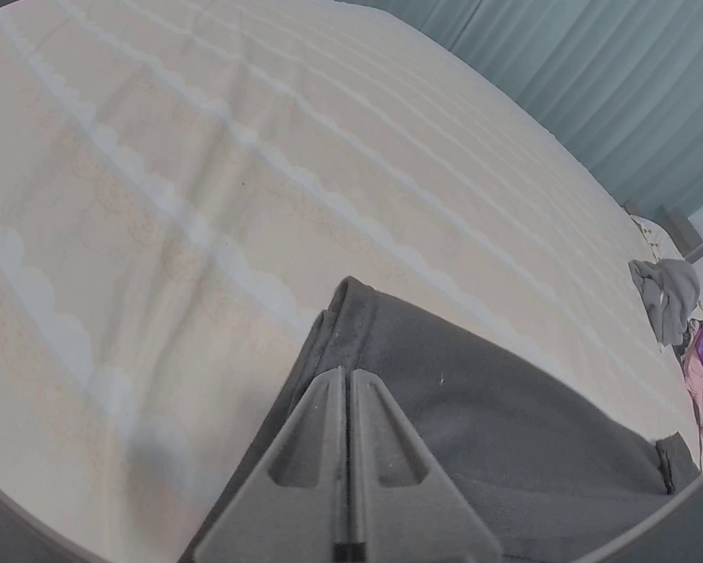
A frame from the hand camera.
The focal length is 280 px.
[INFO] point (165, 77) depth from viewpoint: 15.8 centimeters
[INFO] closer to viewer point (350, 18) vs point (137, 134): point (137, 134)
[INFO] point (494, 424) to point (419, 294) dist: 8.7 centimeters
